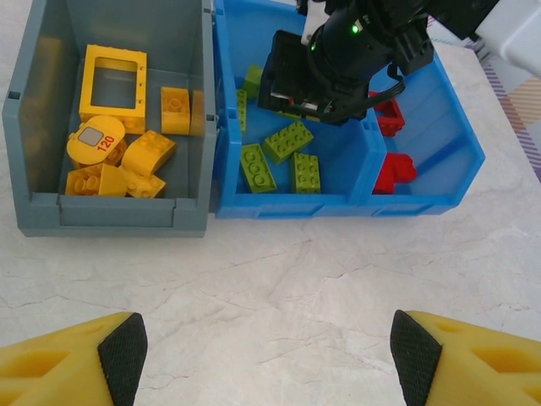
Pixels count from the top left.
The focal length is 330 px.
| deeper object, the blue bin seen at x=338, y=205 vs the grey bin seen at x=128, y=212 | the blue bin |
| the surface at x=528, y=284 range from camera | 0.474 meters |
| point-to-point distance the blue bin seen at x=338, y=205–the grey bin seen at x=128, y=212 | 0.212 meters |
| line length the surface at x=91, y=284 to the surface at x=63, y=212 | 0.076 meters |
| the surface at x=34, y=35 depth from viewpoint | 0.262 meters |
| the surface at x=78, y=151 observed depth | 0.317 meters |
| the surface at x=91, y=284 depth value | 0.305 meters |
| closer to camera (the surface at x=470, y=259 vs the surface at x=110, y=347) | the surface at x=110, y=347 |
